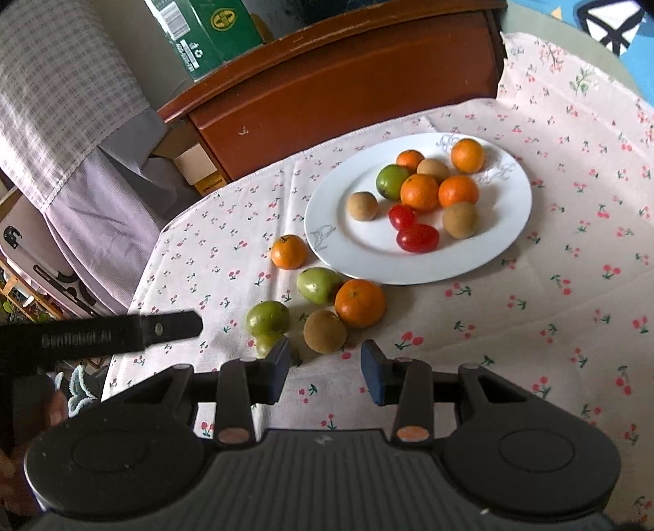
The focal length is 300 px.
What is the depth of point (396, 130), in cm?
35.5
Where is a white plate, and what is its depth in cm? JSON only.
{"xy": [482, 253], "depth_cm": 18.4}
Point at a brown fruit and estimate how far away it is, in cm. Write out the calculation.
Pixel: (325, 331)
Edges: (308, 316), (340, 349)
Size in the image = sqrt((340 - 308)^2 + (349 - 316)^2) = 46 px
Real size ≈ 2.9 cm
Depth = focal length * real size / size in the image = 300 * 2.9 / 46 = 18.9 cm
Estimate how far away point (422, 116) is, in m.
0.35
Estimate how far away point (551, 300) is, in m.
0.15
